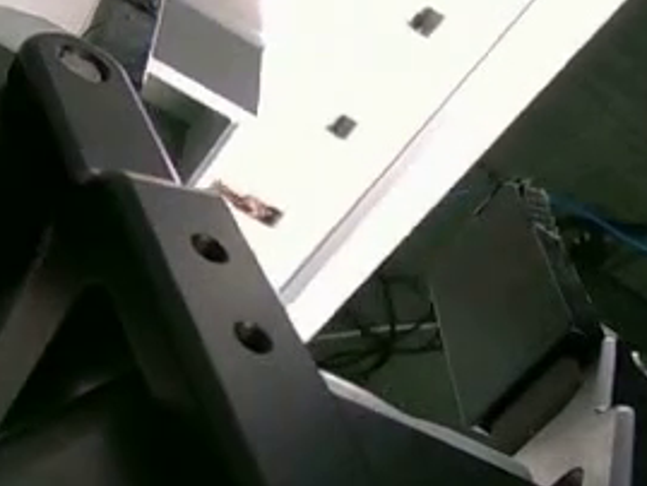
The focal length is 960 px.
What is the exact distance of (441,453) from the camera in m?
0.098

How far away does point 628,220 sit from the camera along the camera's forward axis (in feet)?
4.286

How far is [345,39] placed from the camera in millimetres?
274

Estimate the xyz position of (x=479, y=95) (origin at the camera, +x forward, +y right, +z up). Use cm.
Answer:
(28.6, 4.5, 4.3)

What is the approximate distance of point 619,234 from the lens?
1.249 m

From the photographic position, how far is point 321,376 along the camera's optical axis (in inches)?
3.36

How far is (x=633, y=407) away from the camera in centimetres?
11.6

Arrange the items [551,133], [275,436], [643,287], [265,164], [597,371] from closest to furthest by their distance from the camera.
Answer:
[275,436], [597,371], [265,164], [551,133], [643,287]

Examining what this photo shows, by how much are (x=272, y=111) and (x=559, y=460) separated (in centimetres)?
18.7

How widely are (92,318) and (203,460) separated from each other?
26mm

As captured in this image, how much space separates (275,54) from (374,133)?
0.041 m

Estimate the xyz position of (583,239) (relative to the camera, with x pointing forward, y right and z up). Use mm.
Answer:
(1319, 348, 3)

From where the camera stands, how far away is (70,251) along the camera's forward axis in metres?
0.095

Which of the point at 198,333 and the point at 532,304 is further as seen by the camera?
the point at 532,304

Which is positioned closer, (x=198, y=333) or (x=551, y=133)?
(x=198, y=333)

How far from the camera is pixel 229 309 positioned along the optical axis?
85 millimetres

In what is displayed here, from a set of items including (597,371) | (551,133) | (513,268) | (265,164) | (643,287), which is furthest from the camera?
(643,287)

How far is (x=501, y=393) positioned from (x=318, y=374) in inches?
2.23

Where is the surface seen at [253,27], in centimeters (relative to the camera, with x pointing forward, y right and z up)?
(26.6, -2.0, 5.9)

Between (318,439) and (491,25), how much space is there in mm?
216

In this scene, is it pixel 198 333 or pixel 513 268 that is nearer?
pixel 198 333

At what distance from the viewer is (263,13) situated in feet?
0.867

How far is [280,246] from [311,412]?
0.238 metres
